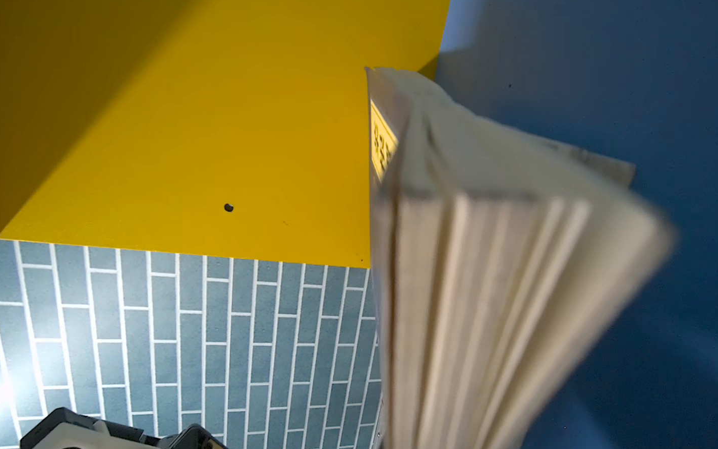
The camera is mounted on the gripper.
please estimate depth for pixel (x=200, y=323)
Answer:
About 67.1 cm from the camera.
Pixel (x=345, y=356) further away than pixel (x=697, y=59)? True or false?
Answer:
true
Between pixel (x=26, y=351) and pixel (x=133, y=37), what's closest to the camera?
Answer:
Pixel (x=133, y=37) is closer to the camera.
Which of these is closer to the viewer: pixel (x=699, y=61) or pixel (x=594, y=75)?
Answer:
It looks like pixel (x=699, y=61) is nearer.
